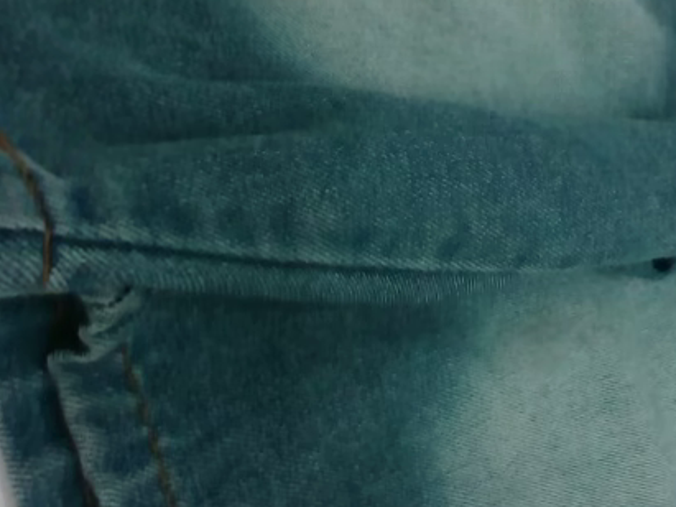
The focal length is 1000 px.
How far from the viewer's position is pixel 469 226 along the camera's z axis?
0.206 m

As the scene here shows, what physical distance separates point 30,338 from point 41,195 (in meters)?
0.037

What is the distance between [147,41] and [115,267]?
2.68 inches

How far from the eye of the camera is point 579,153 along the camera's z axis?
0.235m

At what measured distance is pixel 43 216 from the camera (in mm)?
139

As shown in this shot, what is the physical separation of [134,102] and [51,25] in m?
0.020

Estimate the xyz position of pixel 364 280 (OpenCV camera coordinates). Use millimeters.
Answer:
(5, 5, 190)

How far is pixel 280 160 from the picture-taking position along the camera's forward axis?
0.571ft

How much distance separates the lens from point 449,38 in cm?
25.8

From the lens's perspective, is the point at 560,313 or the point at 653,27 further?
the point at 653,27

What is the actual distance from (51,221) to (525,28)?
0.580 feet

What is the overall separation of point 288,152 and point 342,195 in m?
0.013

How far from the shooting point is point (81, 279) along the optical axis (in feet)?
0.461

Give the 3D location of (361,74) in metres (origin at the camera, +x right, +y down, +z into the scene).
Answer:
(0.005, -0.041, 0.234)

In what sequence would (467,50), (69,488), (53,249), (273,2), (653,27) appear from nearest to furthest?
1. (53,249)
2. (69,488)
3. (273,2)
4. (467,50)
5. (653,27)

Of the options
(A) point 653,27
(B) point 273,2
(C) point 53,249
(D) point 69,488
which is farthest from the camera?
(A) point 653,27

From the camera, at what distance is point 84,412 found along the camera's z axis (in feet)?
0.557

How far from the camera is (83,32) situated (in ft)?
0.612

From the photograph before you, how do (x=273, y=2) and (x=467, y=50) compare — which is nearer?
(x=273, y=2)

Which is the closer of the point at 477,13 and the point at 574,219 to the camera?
the point at 574,219

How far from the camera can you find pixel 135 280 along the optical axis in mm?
143

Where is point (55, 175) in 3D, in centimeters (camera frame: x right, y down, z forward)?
(-4.2, -1.2, 14.9)

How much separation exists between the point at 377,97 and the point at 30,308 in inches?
3.20
